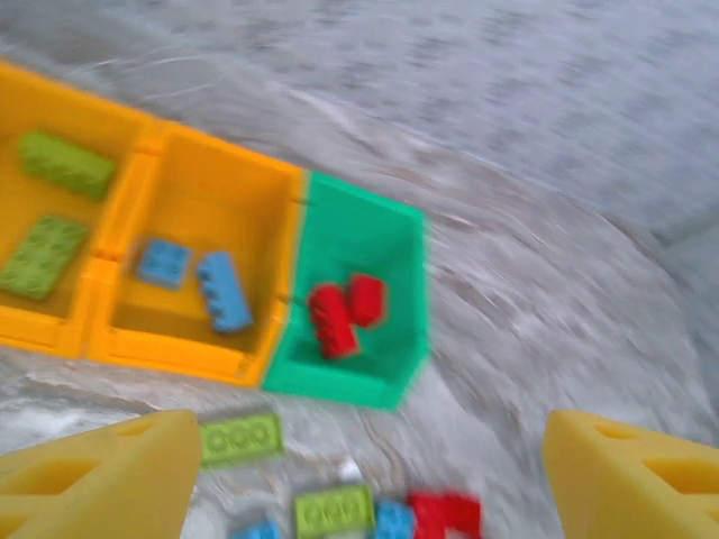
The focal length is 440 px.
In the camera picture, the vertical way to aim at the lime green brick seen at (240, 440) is down.
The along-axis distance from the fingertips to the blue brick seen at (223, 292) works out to 0.237 meters.
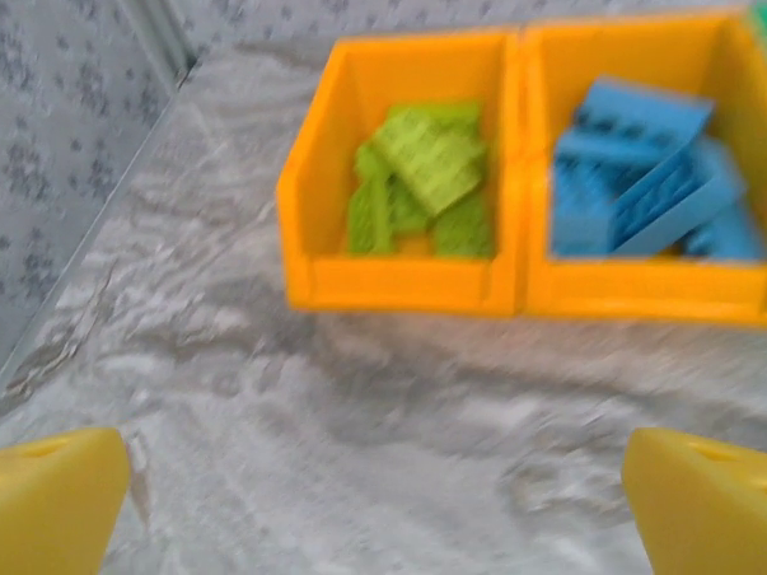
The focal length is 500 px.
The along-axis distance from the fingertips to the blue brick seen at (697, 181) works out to 0.161 meters.
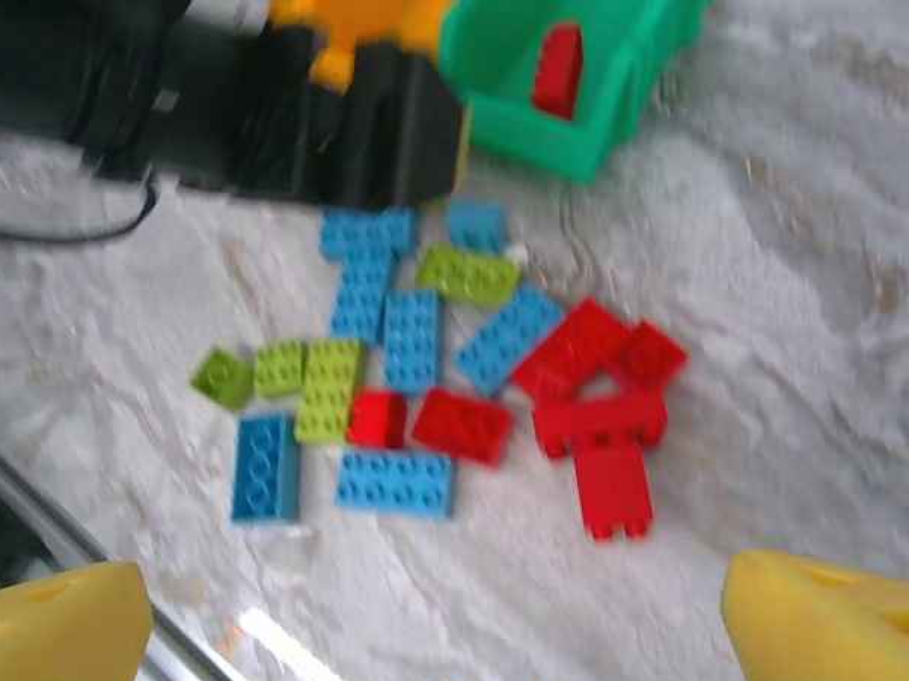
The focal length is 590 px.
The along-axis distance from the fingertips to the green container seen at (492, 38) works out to 0.377 meters.
